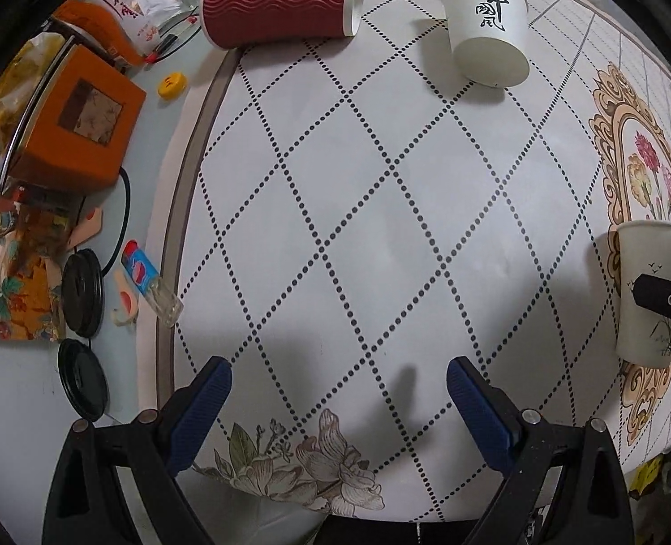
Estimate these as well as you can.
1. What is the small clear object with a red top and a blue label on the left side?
A miniature bottle
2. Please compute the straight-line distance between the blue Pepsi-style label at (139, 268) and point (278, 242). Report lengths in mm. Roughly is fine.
113mm.
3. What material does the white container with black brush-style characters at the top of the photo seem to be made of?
Paper or thin card
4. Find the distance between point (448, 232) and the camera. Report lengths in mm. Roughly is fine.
141mm.
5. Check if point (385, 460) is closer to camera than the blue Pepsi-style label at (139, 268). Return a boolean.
True
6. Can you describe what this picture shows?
Two dark gripper fingers with blue pads reach over a white tablecloth with a dotted diamond pattern and printed flowers, with cups near its edges and assorted small items on a pale surface to the left.
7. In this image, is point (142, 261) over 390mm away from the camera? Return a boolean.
False
